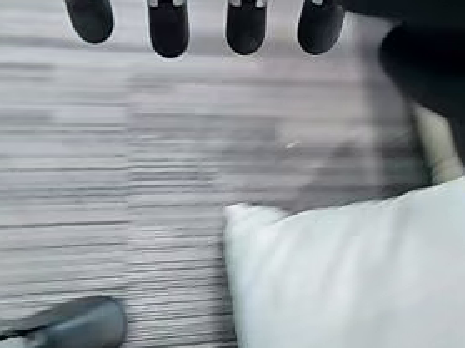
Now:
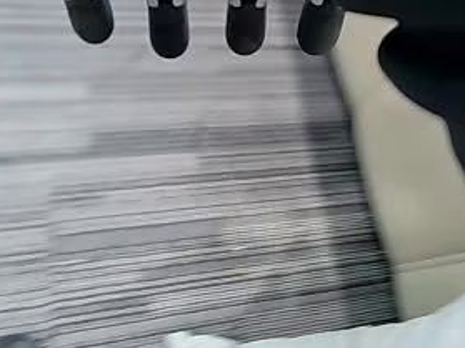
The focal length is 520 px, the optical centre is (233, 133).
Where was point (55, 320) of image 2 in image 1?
[130, 185]
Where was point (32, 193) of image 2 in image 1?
[112, 79]
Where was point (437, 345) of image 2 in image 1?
out of view
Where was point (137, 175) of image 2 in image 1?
[203, 74]
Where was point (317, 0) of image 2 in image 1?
on the gripper
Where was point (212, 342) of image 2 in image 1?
[266, 214]
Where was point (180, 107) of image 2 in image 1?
hidden
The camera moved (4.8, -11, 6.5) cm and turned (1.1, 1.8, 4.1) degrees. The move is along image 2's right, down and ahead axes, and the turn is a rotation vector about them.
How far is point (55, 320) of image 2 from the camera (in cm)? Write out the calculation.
Match in image 1: (130, 185)
Lens distortion: small
Corrected for the turn = (130, 185) rotated by (-1.1, -1.8, -4.1) degrees = (117, 203)
Parallax in y = 203 - 320 = -117 px
Pixels from centre = 203 - 133 = 70 px
Depth = (focal length × move down - pixels from centre × move ahead) / parallax = (520 × (-11) - 70 × 6.5) / (-117) = (-5720 - 455) / (-117) = -6175 / (-117) = 52.8 cm
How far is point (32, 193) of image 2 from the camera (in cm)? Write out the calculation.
Match in image 1: (112, 79)
Lens distortion: small
Corrected for the turn = (112, 79) rotated by (-1.1, -1.8, -4.1) degrees = (92, 98)
Parallax in y = 98 - 193 = -95 px
Pixels from centre = 98 - 133 = -35 px
Depth = (focal length × move down - pixels from centre × move ahead) / parallax = (520 × (-11) - (-35) × 6.5) / (-95) = (-5720 - (-227.5)) / (-95) = -5492.5 / (-95) = 57.8 cm
